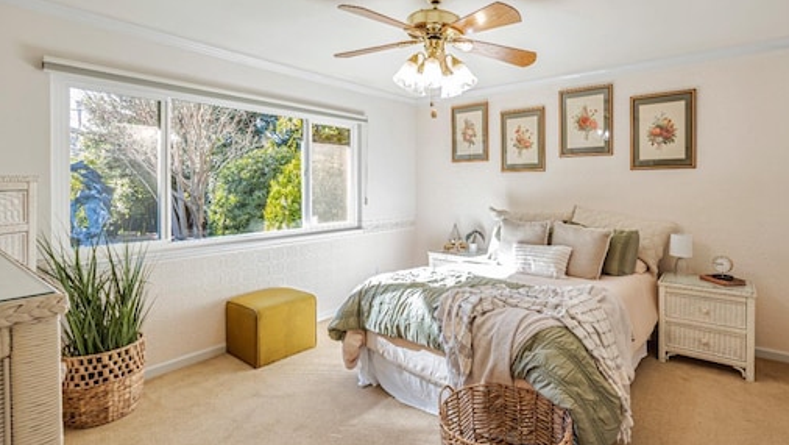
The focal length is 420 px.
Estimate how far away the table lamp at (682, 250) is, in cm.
321.9
